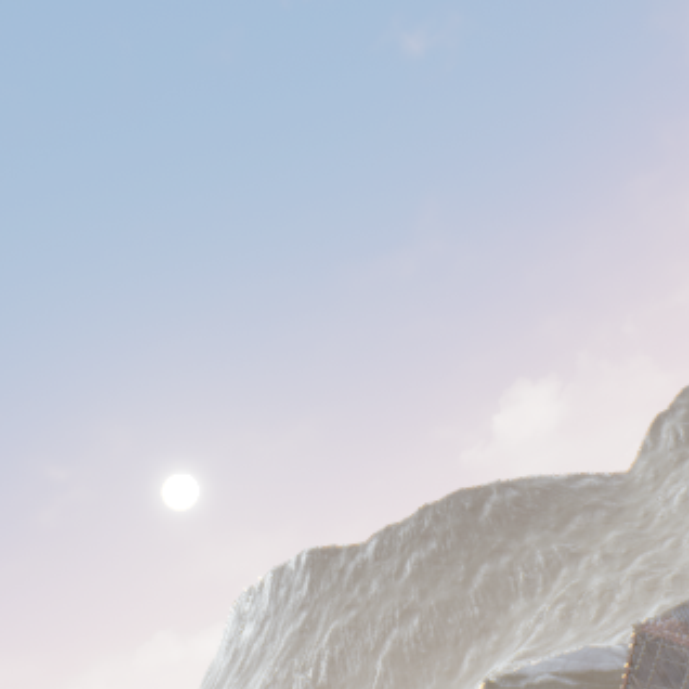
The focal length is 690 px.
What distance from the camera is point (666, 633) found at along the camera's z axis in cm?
2268

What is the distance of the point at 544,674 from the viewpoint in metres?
42.1

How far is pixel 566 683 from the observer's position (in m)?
41.2

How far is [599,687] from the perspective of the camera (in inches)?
1599

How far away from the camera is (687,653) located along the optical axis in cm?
2257
